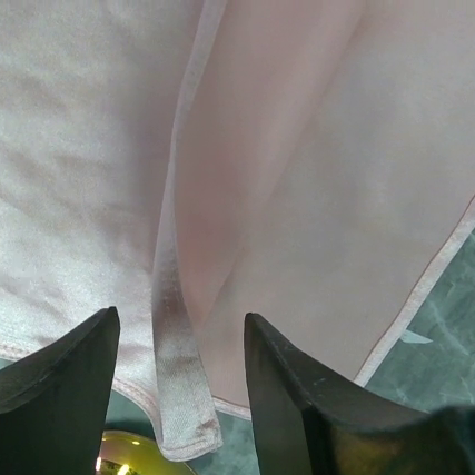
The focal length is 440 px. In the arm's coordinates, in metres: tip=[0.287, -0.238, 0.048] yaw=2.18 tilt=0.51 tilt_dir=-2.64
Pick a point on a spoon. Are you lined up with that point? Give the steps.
Spoon: at (134, 473)
Going straight down, the gripper lands at: (179, 286)
Gap right in the picture ≈ -0.021 m
Gap up in the picture ≈ -0.090 m
Picture right, in the arm's axes = (cos(yaw), sin(yaw)) = (cos(2.18), sin(2.18)) = (-0.572, 0.820)
Picture up, in the arm's axes = (-sin(yaw), cos(yaw)) = (-0.820, -0.572)
Move = gap right × picture right + gap up × picture up = -0.021 × (-0.572, 0.820) + (-0.090) × (-0.820, -0.572) = (0.086, 0.034) m
New position = tip + move = (0.287, -0.238) + (0.086, 0.034) = (0.373, -0.204) m
Distance to move = √(0.086² + 0.034²) = 0.092 m
Lined up (within 0.02 m)? 0.092 ≥ 0.02, so no
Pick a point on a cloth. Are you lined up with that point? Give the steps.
Cloth: at (190, 166)
Going straight down, the gripper lands at: (179, 286)
Gap right in the picture ≈ 0.005 m
Gap up in the picture ≈ 0.048 m
Picture right, in the arm's axes = (cos(yaw), sin(yaw)) = (cos(2.18), sin(2.18)) = (-0.572, 0.820)
Picture up, in the arm's axes = (-sin(yaw), cos(yaw)) = (-0.820, -0.572)
Move = gap right × picture right + gap up × picture up = 0.005 × (-0.572, 0.820) + 0.048 × (-0.820, -0.572) = (-0.042, -0.023) m
New position = tip + move = (0.287, -0.238) + (-0.042, -0.023) = (0.245, -0.261) m
Distance to move = √((-0.042)² + (-0.023)²) = 0.048 m
Lined up (within 0.02 m)? 0.048 ≥ 0.02, so no
